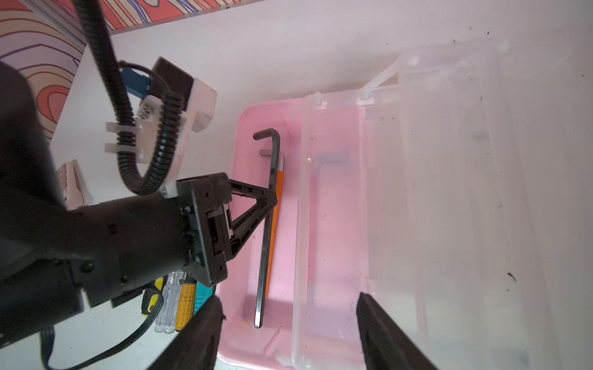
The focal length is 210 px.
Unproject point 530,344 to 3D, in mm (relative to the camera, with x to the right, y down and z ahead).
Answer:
(222, 142, 214)

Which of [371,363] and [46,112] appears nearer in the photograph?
[371,363]

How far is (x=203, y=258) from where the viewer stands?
0.430 ft

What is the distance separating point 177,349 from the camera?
2.47 inches

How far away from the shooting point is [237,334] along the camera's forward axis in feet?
0.79

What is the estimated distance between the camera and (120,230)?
117 millimetres

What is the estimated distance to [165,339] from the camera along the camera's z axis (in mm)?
292

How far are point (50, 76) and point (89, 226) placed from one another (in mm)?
708

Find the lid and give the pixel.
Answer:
[421, 193]

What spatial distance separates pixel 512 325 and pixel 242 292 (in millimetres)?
286

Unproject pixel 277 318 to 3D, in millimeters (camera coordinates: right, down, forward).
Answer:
(-25, 158, 267)

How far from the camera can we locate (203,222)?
0.425ft

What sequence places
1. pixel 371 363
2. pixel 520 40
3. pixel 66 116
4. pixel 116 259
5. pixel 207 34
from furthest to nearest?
pixel 66 116 → pixel 207 34 → pixel 520 40 → pixel 116 259 → pixel 371 363

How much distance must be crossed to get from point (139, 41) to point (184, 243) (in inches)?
22.65

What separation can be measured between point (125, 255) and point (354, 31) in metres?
0.41

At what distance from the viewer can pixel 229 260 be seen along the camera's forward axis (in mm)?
151

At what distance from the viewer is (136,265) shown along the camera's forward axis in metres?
0.12

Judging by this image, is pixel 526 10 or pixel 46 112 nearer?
pixel 526 10
